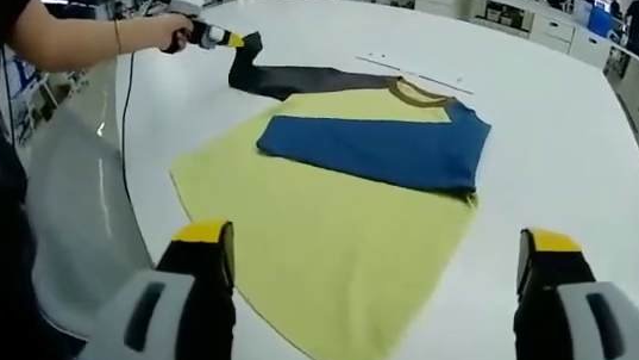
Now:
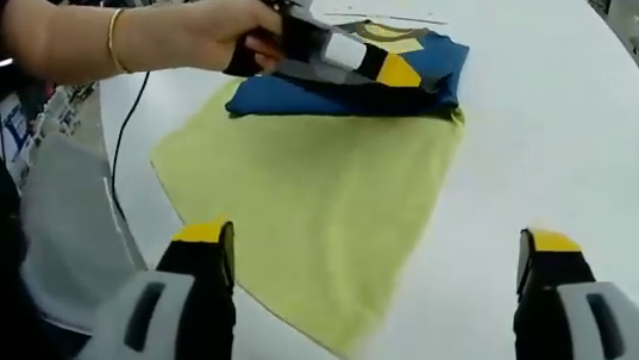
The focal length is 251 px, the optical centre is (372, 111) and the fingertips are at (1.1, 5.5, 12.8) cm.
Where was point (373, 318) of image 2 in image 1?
out of view
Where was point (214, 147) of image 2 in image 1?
[238, 176]
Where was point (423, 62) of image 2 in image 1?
[448, 137]
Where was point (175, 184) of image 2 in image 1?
[196, 204]
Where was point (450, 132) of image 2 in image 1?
[464, 214]
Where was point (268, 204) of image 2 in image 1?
[291, 247]
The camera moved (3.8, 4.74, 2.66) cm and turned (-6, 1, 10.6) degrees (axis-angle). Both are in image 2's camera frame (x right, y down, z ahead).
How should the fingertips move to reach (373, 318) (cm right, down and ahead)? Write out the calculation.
In image 1: out of view, so can't triangulate
Depth: about 12.5 cm
Right of the camera: about 0.0 cm
Down from the camera: about 13.8 cm
Offset = (right, down, depth) - fingertips = (0.0, 13.8, 12.5) - (1.1, 5.5, 12.8) = (-1.1, 8.3, -0.3) cm
Between the fingers? no
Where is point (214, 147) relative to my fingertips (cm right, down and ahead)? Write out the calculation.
In image 1: (238, 176)
Lens distortion: too large to triangulate
Depth: about 26.4 cm
Right of the camera: about -19.6 cm
Down from the camera: about 4.4 cm
Offset = (right, down, depth) - fingertips = (-19.6, 4.4, 26.4) - (1.1, 5.5, 12.8) = (-20.7, -1.1, 13.6) cm
Between the fingers? no
